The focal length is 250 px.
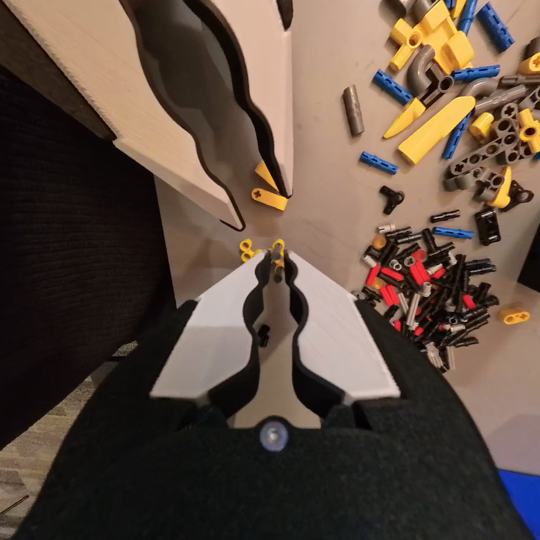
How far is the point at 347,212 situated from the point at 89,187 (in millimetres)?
166

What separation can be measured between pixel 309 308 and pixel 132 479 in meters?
0.066

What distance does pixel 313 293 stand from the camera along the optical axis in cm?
9.9

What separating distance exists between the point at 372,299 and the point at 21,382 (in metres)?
0.238

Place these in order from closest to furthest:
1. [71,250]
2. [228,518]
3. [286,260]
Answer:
[228,518] → [286,260] → [71,250]

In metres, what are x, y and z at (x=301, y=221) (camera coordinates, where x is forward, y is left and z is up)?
(0.173, -0.023, 0.033)

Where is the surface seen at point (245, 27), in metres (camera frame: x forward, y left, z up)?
(0.086, 0.008, 0.080)

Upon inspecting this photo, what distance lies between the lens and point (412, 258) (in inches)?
6.57

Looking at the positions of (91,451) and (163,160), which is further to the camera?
(163,160)

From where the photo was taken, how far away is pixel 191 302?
3.84 inches

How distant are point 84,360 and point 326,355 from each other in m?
0.211

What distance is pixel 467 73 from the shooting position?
13.0cm

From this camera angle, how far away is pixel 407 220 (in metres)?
0.164

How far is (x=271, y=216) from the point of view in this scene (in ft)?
0.575

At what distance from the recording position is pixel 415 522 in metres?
0.039

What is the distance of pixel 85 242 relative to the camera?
6.72 inches

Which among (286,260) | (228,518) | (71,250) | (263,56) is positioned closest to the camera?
(228,518)

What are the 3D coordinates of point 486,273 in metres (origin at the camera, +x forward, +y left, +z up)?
(0.163, -0.147, -0.002)

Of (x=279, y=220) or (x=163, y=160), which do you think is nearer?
(x=163, y=160)

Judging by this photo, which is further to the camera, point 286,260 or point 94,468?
point 286,260

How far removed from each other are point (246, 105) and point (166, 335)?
0.092 m

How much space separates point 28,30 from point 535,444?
392mm

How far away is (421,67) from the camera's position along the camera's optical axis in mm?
132
